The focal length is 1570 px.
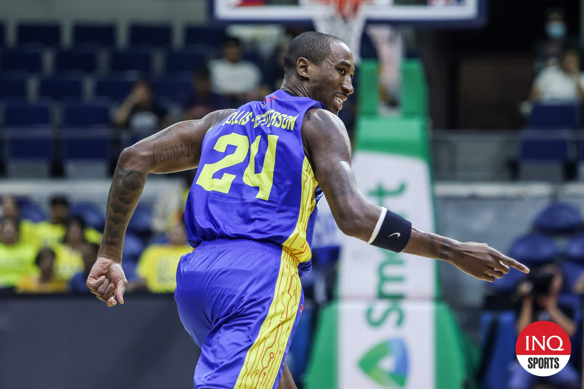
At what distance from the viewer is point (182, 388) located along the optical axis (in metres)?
10.8

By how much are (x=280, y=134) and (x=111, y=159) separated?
1405cm

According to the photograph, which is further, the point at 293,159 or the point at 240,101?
the point at 240,101

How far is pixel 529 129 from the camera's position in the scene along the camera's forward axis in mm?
18609

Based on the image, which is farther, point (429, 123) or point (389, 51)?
point (429, 123)

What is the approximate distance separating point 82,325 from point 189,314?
5527mm

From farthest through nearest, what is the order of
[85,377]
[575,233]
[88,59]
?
[88,59] → [575,233] → [85,377]

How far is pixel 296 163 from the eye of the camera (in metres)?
5.45

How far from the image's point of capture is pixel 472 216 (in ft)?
58.7

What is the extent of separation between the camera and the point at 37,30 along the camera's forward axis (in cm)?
2545

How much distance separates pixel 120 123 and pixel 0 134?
157cm

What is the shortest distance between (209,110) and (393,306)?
5.71m

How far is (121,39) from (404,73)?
13.6 meters

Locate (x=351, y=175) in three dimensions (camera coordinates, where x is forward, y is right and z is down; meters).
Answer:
(5.23, 0.20, -0.06)

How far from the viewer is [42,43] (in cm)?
2539

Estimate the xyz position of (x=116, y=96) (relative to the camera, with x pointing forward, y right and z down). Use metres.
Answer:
(22.14, -2.48, -1.38)

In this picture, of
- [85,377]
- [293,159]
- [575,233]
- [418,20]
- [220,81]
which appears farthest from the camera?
[220,81]

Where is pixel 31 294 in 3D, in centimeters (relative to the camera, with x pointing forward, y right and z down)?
(1104, -183, 70)

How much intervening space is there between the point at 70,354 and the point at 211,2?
15.2ft

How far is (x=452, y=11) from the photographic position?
45.6 ft

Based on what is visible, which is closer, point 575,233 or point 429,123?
point 575,233

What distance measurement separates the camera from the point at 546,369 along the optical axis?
6410mm

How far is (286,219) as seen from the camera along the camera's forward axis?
5477mm
